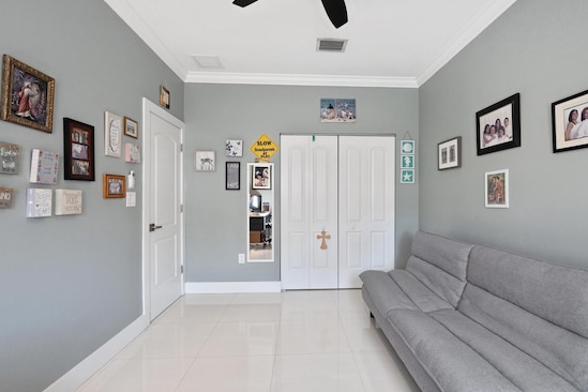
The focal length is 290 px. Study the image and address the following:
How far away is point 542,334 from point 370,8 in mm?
2535

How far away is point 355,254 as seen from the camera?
3.81 meters

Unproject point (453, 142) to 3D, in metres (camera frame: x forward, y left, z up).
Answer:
(2.88, -1.64, 0.54)

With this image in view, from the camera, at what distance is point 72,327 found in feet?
6.30

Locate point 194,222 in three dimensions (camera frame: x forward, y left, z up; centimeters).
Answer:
(379, 125, -34)

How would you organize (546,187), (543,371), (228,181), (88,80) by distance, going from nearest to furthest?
(543,371) < (546,187) < (88,80) < (228,181)

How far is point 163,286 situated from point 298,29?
2.94 meters

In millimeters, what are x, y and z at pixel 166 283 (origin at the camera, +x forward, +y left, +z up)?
(3284, 1395, -970)

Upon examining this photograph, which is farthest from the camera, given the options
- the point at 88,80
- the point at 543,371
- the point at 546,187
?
the point at 88,80

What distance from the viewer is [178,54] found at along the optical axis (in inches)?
129

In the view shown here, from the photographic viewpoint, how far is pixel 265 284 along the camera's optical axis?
3.79 metres

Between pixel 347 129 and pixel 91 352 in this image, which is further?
pixel 347 129

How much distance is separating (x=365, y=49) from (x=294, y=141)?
4.43ft

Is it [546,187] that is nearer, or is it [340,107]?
[546,187]

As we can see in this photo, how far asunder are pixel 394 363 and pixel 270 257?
82.4 inches

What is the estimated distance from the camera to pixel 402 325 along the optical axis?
70.0 inches

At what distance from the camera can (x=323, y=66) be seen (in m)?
3.47

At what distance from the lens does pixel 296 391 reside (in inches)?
71.2

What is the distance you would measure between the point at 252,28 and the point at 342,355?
9.59 ft

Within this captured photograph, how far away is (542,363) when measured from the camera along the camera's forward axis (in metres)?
1.25

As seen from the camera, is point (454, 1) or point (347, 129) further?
point (347, 129)

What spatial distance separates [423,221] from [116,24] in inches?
146

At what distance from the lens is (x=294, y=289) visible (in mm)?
3823
